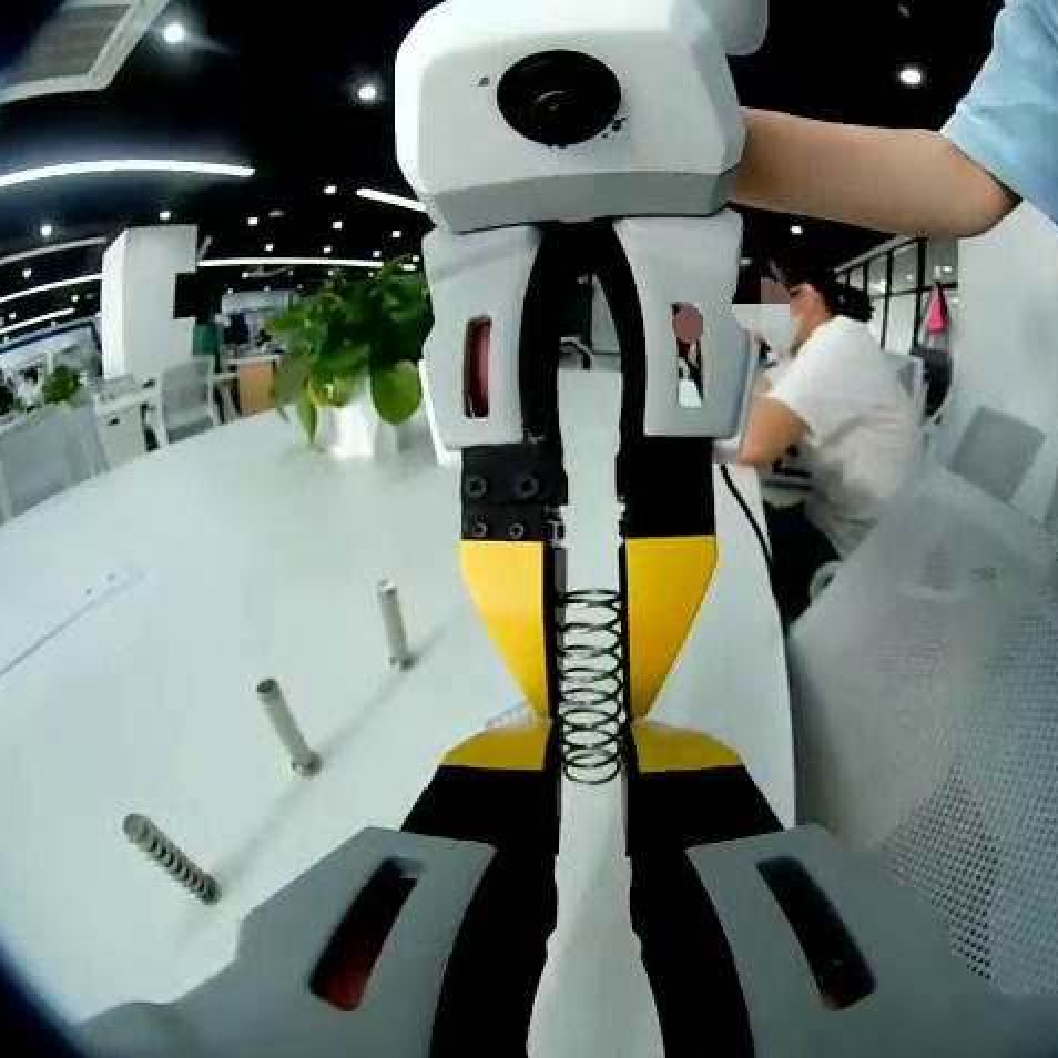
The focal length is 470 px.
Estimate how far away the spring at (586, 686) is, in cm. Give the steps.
Physical size ≈ 1.6 cm
Endpoints: (557, 686), (624, 686)
Size in pixels = 624 − 557 = 67 px
Depth = focal length × physical size ÷ size in pixels = 470 × 1.6 ÷ 67 = 11.2 cm
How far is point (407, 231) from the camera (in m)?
5.21
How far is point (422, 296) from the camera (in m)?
0.57
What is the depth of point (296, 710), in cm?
22.0
